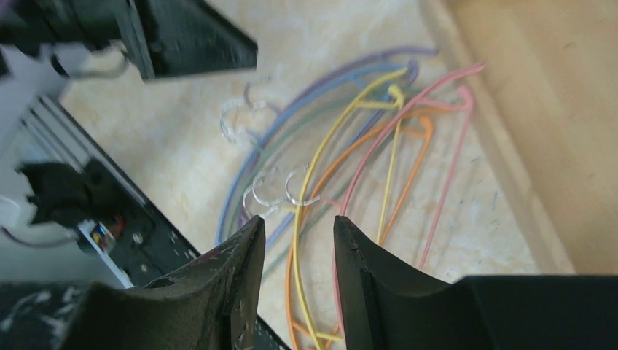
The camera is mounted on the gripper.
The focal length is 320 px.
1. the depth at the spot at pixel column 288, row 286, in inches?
~17 in.
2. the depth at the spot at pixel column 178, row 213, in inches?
~21 in.
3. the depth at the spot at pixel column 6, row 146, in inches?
~26 in.
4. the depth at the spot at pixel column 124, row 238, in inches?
~21 in.
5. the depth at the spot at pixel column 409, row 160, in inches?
~17 in.
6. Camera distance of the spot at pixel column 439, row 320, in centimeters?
~4 cm.
